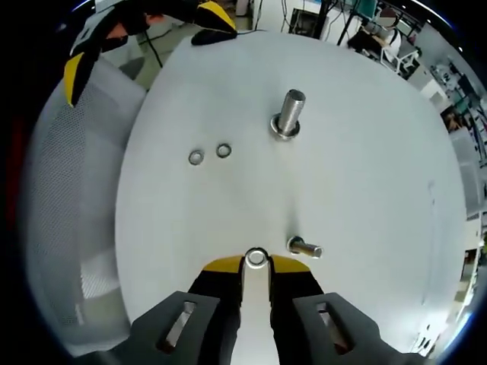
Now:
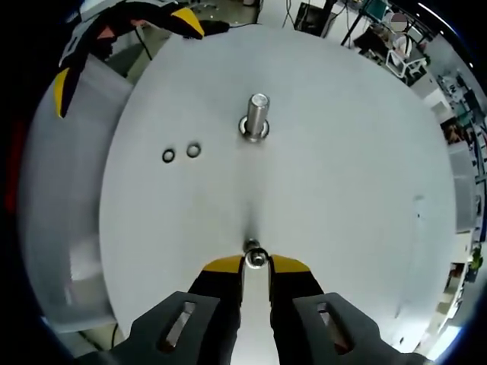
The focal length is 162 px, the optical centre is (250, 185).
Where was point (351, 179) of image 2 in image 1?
[375, 173]
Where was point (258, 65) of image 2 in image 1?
[275, 68]
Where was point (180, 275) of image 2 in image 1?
hidden
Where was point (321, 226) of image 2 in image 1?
[355, 220]
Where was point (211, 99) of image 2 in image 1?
[236, 101]
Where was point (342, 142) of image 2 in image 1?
[363, 138]
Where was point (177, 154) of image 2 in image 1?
[206, 155]
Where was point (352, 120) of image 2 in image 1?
[368, 117]
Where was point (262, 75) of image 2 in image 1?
[281, 78]
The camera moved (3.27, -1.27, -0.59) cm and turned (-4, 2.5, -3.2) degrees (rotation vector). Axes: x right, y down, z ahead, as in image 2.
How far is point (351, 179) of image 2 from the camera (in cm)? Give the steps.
In image 1: (375, 173)
Lens distortion: too large to triangulate
Depth ≈ 19.4 cm
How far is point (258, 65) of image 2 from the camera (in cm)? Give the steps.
In image 1: (275, 68)
Lens distortion: too large to triangulate
Depth ≈ 22.2 cm
